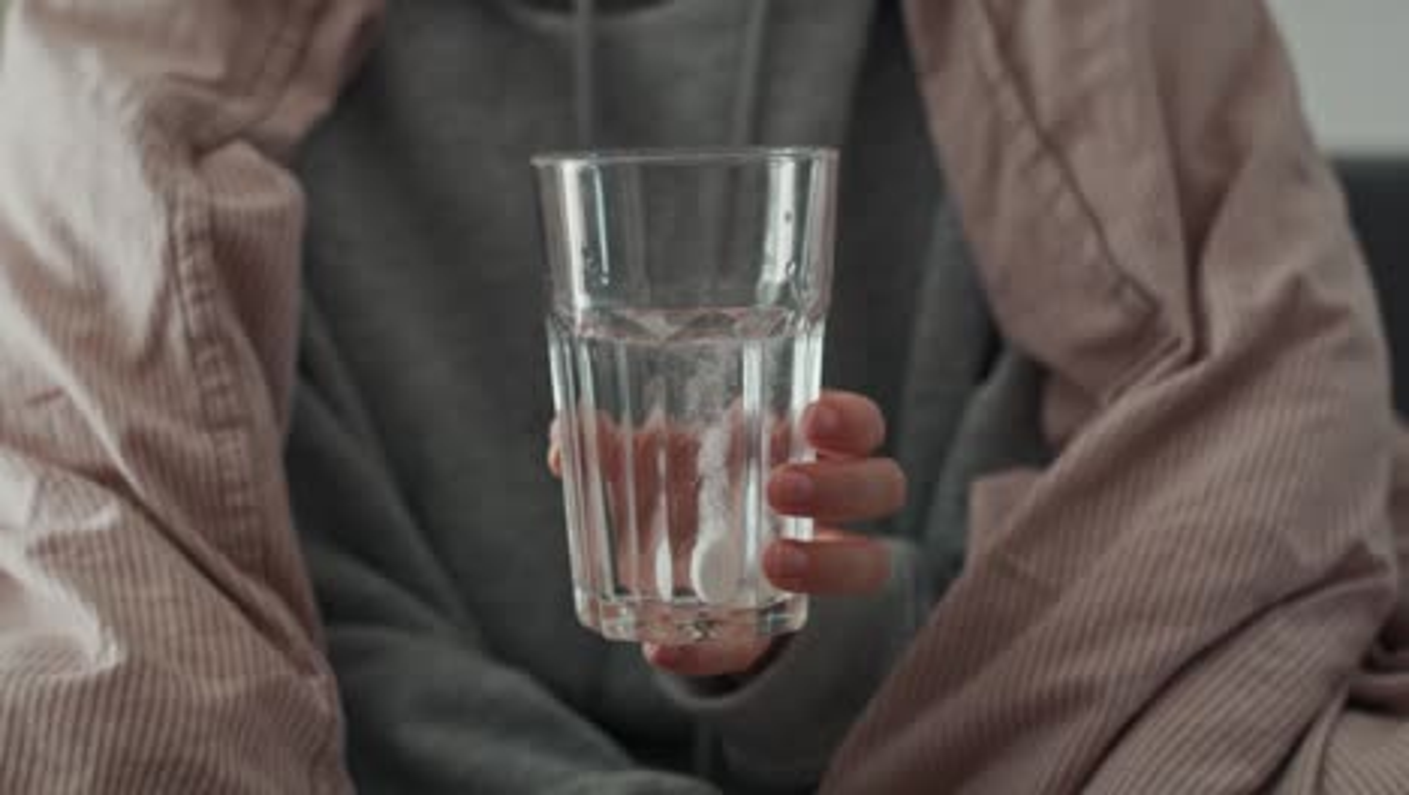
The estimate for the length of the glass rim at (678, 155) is 84 millimetres.
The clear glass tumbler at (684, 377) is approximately 77 millimetres in width.
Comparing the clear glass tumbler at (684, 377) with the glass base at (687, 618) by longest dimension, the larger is the clear glass tumbler.
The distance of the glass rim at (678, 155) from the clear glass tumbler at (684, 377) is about 72 millimetres.
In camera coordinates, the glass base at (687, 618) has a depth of 756 millimetres.
